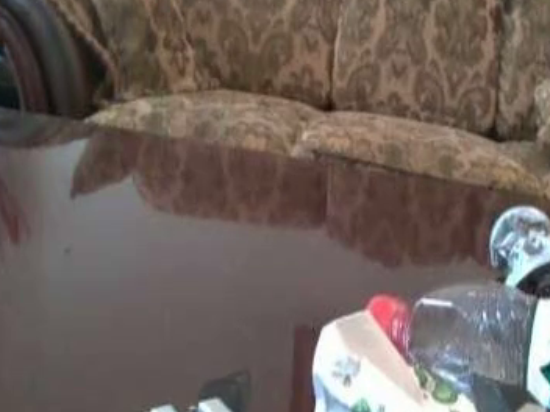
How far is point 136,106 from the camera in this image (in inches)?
50.77

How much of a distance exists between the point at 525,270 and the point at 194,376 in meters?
0.238

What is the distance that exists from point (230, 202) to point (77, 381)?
316 millimetres

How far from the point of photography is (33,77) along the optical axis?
51.14 inches

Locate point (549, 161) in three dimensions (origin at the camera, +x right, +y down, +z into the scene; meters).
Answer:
(0.684, -0.084, 1.204)

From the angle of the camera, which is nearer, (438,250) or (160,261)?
(160,261)

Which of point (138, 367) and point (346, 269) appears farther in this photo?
point (346, 269)

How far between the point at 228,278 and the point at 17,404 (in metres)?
0.183

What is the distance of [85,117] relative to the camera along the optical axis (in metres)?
1.313

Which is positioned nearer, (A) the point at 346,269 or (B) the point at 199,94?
(A) the point at 346,269

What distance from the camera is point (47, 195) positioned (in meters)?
0.559

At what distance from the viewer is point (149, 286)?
0.412 metres

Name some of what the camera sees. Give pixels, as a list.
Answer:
- wrapper (364, 380)

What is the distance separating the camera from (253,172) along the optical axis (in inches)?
27.82

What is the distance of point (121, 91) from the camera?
1364 mm

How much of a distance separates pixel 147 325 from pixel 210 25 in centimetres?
146.6

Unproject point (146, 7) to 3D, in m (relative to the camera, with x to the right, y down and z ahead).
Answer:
(-0.341, -0.400, 1.416)

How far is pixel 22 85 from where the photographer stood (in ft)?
4.269
